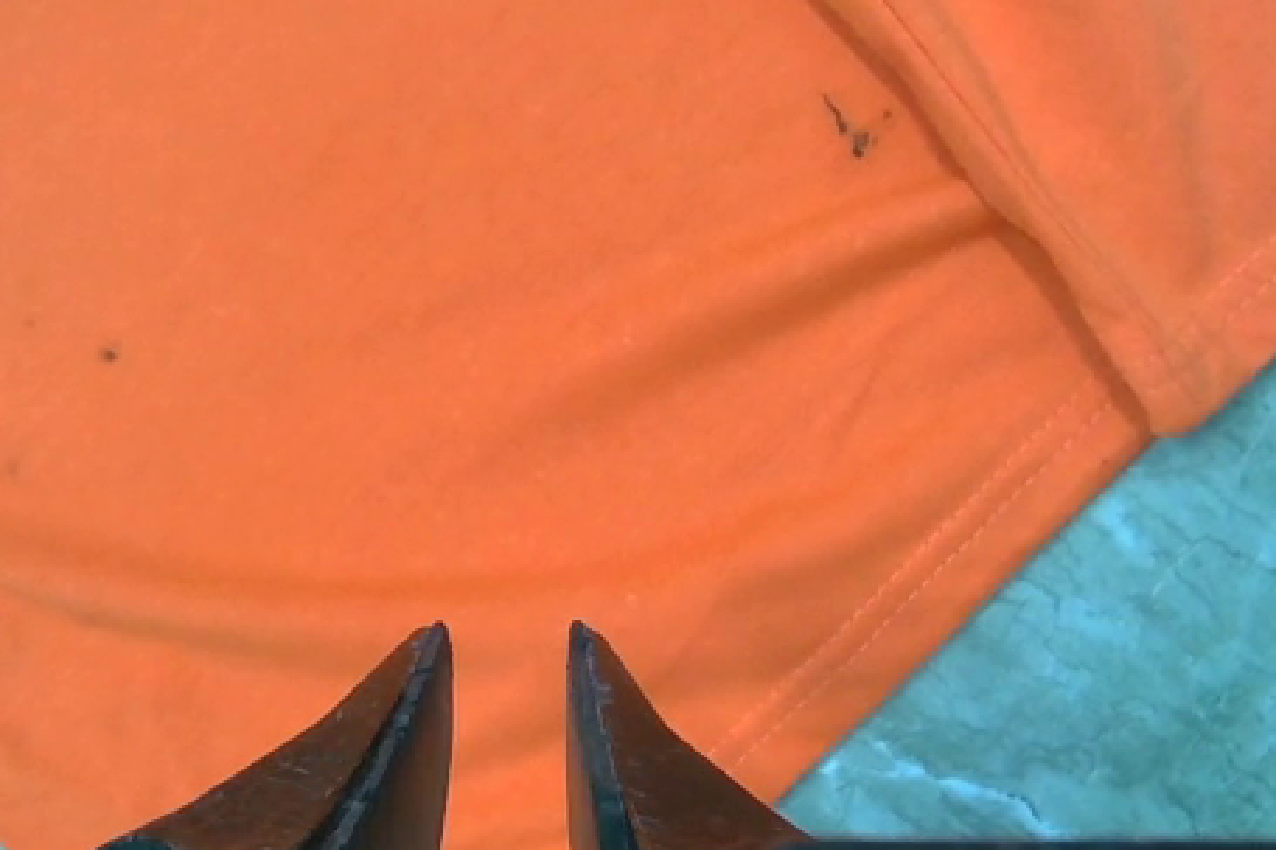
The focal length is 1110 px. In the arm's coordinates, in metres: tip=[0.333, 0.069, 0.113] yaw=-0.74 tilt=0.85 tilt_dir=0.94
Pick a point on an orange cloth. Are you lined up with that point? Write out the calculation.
Orange cloth: pixel (189, 276)
Where the gripper would land, going straight down: (582, 590)
Error right in the picture ≈ -0.093 m
Error up in the picture ≈ 0.074 m
Picture right, in the arm's axes = (cos(yaw), sin(yaw)) = (cos(-0.74), sin(-0.74)) = (0.738, -0.674)
Picture up, in the arm's axes = (-sin(yaw), cos(yaw)) = (0.674, 0.738)
Move = error right · picture right + error up · picture up = -0.093 · (0.738, -0.674) + 0.074 · (0.674, 0.738) = (-0.019, 0.117) m
Goal = tip + move = (0.333, 0.069) + (-0.019, 0.117) = (0.314, 0.186) m
Distance to move = √((-0.019)² + 0.117²) = 0.119 m
Lined up (within 0.02 m)? 0.119 ≥ 0.02, so no
